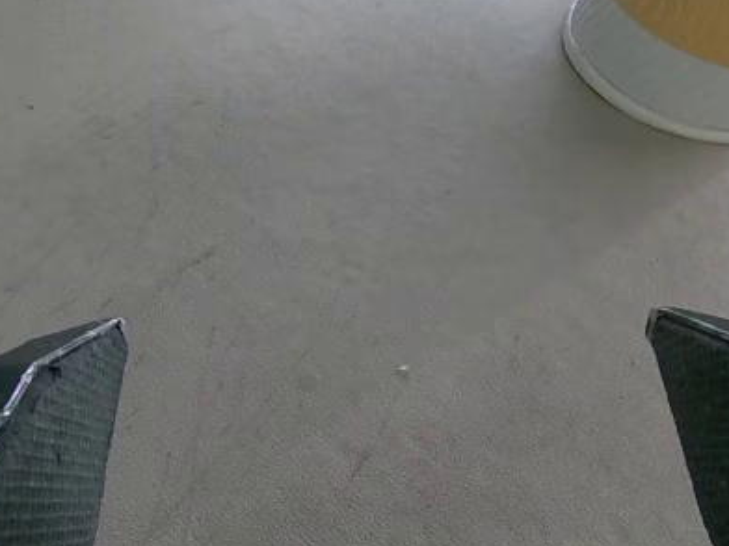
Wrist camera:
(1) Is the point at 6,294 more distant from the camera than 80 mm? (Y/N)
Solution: Y
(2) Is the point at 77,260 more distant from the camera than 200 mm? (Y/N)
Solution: N
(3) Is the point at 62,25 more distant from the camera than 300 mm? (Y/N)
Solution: N
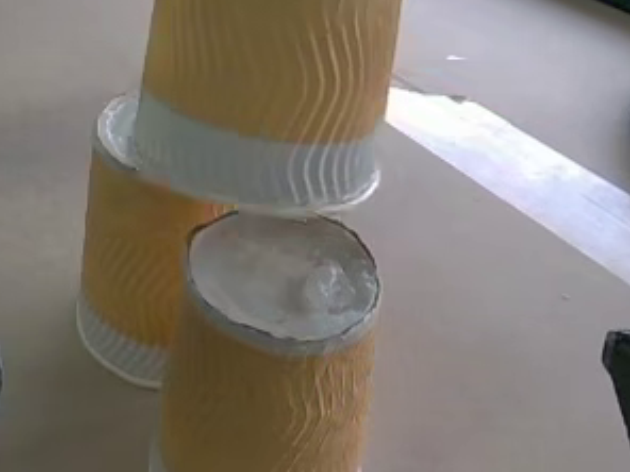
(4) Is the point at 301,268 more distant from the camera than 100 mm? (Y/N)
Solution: Y
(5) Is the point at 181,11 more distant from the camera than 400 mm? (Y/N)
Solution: N
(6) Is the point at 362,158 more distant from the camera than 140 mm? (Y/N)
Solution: Y
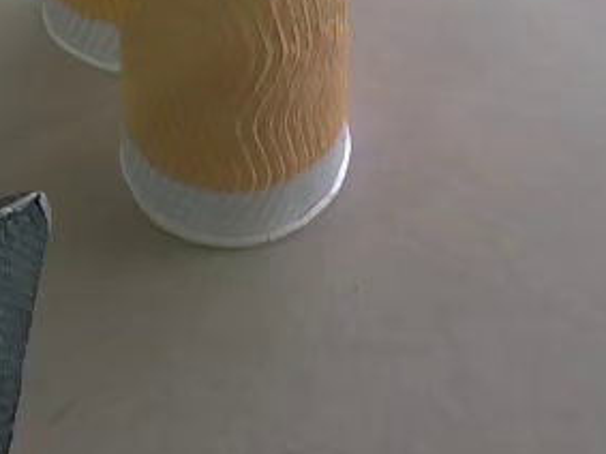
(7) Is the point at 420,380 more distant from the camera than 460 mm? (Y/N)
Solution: N
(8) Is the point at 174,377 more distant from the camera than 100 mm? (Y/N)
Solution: Y
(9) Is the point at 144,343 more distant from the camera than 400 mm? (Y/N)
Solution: N
